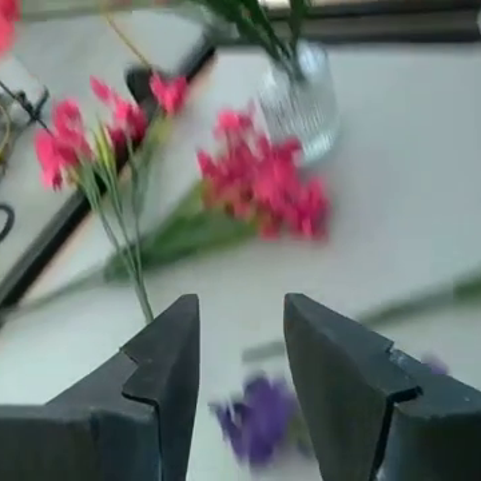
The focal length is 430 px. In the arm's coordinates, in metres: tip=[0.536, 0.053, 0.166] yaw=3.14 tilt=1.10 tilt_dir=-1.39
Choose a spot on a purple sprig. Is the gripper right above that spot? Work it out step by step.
Purple sprig: at (258, 417)
Going straight down, the gripper lands at: (328, 475)
Offset right in the image ~ -0.030 m
Offset up in the image ~ 0.028 m
Image right, in the arm's axes = (cos(yaw), sin(yaw)) = (cos(3.14), sin(3.14)) = (-1.000, 0.002)
Image up, in the arm's axes = (-sin(yaw), cos(yaw)) = (-0.002, -1.000)
Move = offset right * image right + offset up * image up = -0.030 * (-1.000, 0.002) + 0.028 * (-0.002, -1.000) = (0.030, -0.028) m
New position = tip + move = (0.536, 0.053) + (0.030, -0.028) = (0.566, 0.025) m
Length of the move = sqrt(0.030**2 + (-0.028)**2) = 0.041 m
Lined up (within 0.02 m)? 0.041 >= 0.02, so no
